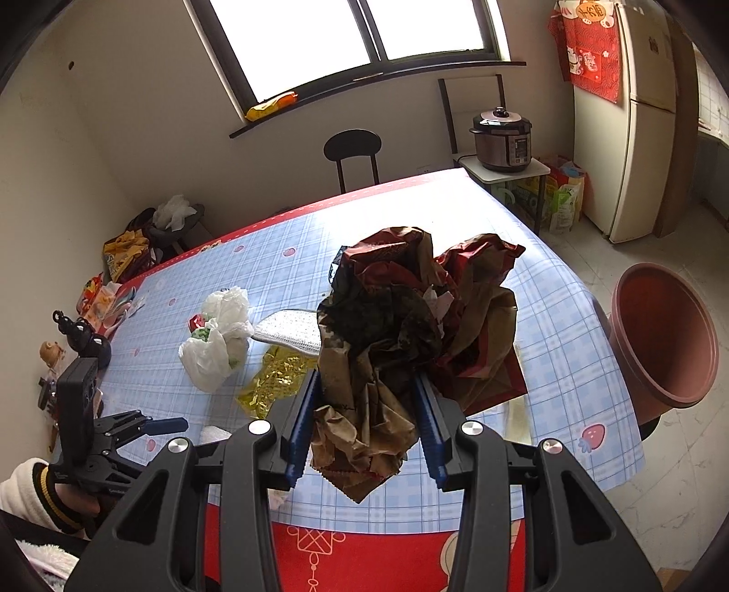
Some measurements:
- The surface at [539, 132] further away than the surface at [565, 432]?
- Yes
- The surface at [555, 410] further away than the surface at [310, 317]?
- No
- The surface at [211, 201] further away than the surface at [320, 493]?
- Yes
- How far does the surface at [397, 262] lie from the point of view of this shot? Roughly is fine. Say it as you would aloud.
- One hundred eight millimetres
